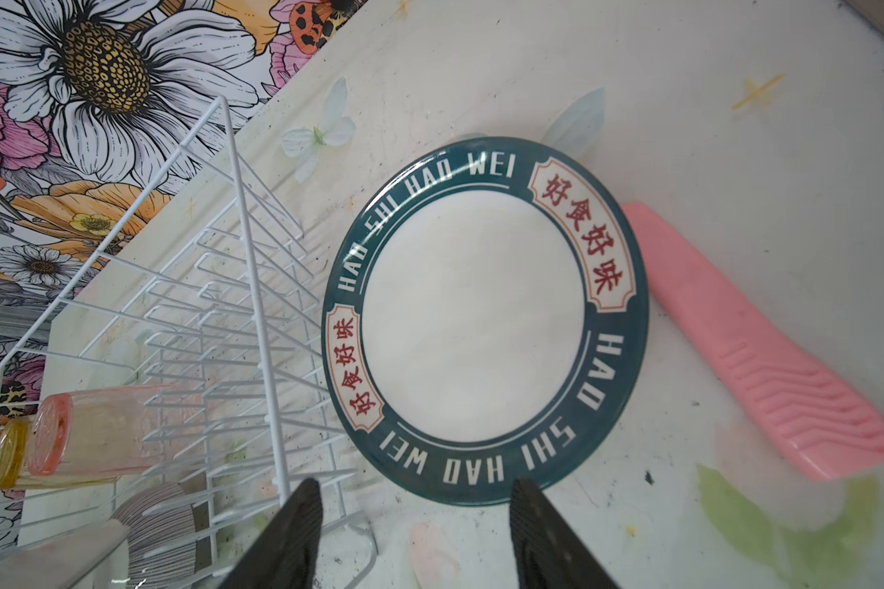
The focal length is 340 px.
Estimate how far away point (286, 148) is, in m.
0.40
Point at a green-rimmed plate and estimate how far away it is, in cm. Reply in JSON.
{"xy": [487, 301], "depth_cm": 21.7}
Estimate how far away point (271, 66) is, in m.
0.44
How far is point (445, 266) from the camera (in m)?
0.23
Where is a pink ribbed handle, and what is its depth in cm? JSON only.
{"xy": [820, 422], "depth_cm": 13.8}
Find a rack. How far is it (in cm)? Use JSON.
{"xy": [226, 307], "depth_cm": 39.7}
